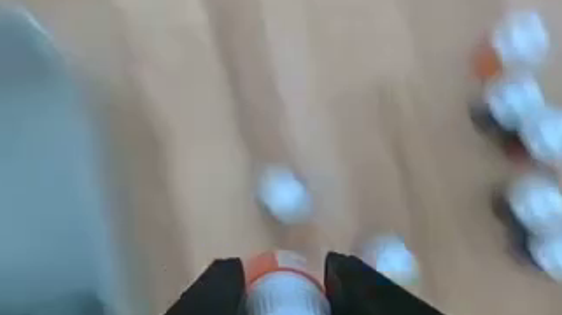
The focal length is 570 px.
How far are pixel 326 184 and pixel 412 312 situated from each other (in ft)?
0.639

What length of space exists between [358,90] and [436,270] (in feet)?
0.305

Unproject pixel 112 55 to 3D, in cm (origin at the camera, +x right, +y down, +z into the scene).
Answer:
(-8.6, -5.2, 28.4)

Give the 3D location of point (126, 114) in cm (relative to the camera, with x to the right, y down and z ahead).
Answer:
(-7.8, -2.2, 28.0)

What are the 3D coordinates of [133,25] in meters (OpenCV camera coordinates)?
(-0.076, -0.068, 0.286)

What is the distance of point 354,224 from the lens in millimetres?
273

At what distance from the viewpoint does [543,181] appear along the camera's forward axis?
0.274 m

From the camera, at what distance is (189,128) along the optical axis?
0.279 meters

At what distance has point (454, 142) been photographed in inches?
10.92

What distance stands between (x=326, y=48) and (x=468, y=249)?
0.117 meters

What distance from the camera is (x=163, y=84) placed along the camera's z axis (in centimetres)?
28.2

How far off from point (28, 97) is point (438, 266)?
0.717 ft

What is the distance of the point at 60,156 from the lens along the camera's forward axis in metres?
0.277

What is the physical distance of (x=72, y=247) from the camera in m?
0.271

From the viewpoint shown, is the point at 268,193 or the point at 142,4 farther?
the point at 142,4

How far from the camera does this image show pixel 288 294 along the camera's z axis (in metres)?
0.093

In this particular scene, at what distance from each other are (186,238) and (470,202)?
0.135 meters

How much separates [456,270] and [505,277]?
0.022 meters

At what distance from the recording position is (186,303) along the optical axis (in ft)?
0.270
